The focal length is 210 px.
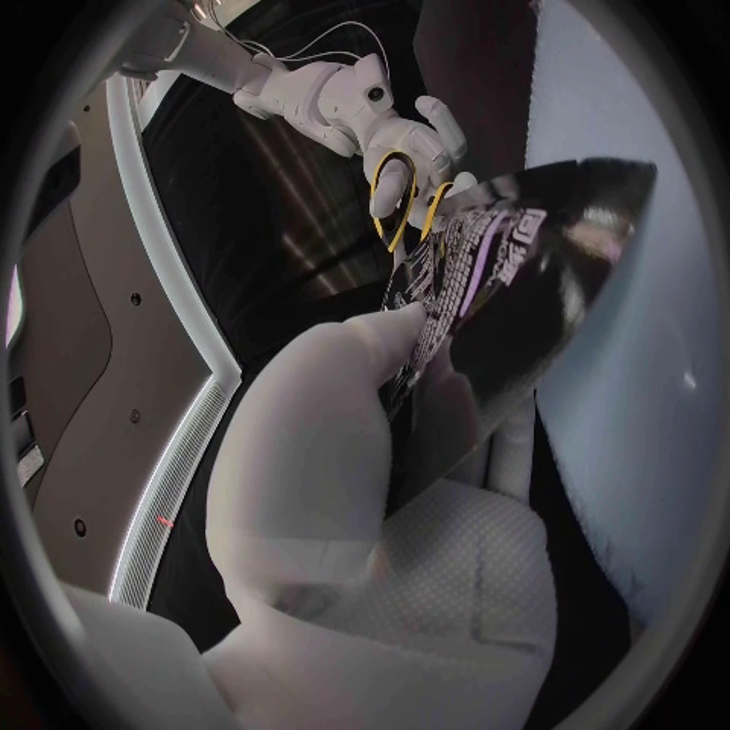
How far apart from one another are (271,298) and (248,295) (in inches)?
5.96

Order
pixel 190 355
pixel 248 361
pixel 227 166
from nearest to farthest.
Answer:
pixel 227 166
pixel 190 355
pixel 248 361

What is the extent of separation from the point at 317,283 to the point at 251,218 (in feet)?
1.530

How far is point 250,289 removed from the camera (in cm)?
109.0

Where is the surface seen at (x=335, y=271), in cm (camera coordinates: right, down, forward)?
(-17.1, -40.1, 105.7)

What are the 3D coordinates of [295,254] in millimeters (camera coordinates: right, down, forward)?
(-382, -471, 1009)

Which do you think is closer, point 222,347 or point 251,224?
point 251,224

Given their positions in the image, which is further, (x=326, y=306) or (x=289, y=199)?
(x=326, y=306)

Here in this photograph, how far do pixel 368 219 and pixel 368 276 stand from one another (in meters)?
0.243

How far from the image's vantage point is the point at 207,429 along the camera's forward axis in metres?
1.036

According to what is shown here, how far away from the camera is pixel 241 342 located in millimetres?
1290

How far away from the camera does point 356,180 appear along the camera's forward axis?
819mm

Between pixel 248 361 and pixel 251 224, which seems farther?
pixel 248 361

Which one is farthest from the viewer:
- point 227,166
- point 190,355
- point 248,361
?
point 248,361

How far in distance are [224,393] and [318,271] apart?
92.7 cm

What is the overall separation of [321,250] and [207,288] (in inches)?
30.51

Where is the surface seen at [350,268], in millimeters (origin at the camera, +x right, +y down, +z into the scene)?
(-89, -410, 1049)

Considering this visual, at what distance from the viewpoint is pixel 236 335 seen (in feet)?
4.112

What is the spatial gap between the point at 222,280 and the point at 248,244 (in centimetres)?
26.7

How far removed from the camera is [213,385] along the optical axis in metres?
1.153

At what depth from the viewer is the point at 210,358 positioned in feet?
3.740

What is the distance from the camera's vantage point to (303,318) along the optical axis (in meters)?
1.211

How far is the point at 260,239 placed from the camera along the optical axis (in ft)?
3.122
